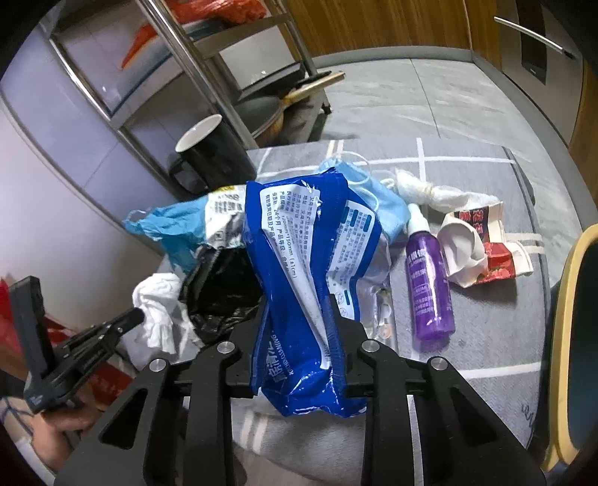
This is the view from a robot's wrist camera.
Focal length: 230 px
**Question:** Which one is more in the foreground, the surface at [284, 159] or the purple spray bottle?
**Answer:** The purple spray bottle.

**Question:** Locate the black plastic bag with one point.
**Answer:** [219, 287]

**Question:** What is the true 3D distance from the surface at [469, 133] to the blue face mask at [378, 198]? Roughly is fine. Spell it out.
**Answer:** Sixty-five centimetres.

